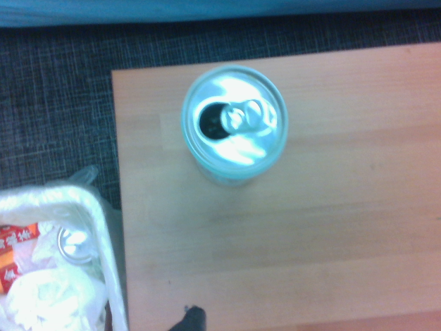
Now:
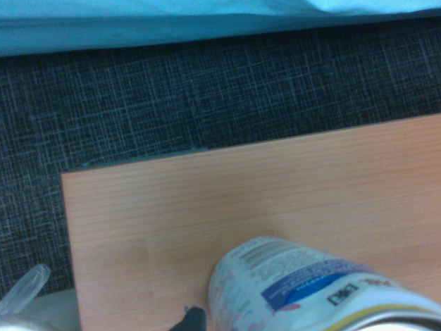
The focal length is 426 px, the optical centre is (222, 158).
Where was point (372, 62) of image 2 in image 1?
hidden
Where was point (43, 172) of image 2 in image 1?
[94, 124]
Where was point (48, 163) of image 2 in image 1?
[99, 117]
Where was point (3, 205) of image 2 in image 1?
[62, 147]
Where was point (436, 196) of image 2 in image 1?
[344, 103]
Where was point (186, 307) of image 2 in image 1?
[181, 158]
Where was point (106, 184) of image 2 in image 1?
[138, 80]
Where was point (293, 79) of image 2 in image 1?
hidden
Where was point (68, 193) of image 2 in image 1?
[117, 84]
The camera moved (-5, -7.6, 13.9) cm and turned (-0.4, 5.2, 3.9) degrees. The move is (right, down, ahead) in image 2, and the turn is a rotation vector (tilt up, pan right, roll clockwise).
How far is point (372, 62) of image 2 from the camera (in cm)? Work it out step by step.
Same point in image 1: hidden, so can't triangulate
Depth ≈ 75.1 cm
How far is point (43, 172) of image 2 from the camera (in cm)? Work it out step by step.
Same point in image 1: (94, 124)
Lens distortion: small
Corrected for the turn = (94, 124) rotated by (0.4, -5.2, -3.9) degrees = (48, 130)
Disparity in y = 130 - 172 = -42 px
Pixels from centre = 130 - 158 = -28 px
Depth = (focal length · move down - pixels from centre · move ahead) / disparity = (426 · (-7.6) - (-28) · 13.9) / (-42) = (-3237.6 - (-389.2)) / (-42) = -2848.4 / (-42) = 67.8 cm
